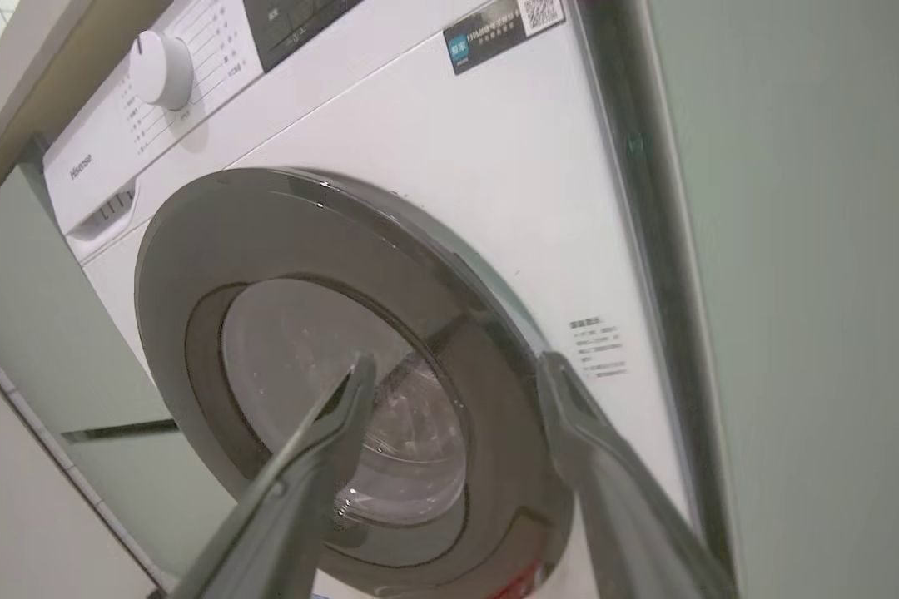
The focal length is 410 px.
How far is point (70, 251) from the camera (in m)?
0.51
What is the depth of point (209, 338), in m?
0.44
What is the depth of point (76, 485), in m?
0.93
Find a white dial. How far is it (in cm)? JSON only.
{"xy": [159, 56], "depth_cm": 31.0}
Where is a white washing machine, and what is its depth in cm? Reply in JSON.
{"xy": [340, 194], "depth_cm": 26.8}
